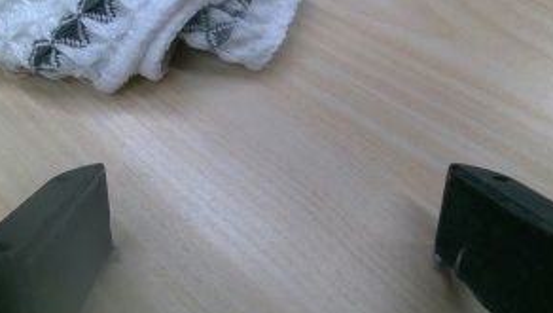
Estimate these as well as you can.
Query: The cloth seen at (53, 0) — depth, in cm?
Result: Around 11.3 cm.
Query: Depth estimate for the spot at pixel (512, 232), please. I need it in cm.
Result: The camera is 7.3 cm from the spot at pixel (512, 232).
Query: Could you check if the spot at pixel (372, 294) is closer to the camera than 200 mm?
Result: yes
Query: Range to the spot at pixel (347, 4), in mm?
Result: 147 mm.
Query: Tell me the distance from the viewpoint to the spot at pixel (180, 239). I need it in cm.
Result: Roughly 10.1 cm from the viewpoint.
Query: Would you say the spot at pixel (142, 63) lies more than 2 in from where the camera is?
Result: yes
